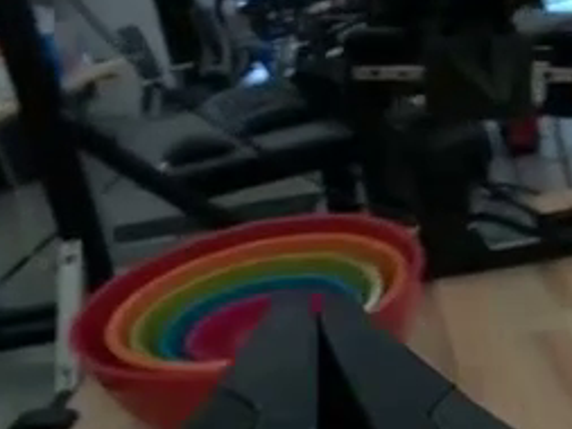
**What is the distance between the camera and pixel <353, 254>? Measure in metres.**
About 0.56 metres.

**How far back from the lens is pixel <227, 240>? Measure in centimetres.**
The depth is 62 centimetres.

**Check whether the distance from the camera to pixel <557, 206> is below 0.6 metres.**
nope

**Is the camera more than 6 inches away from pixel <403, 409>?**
nope

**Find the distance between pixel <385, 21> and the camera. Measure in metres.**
The depth is 0.58 metres.

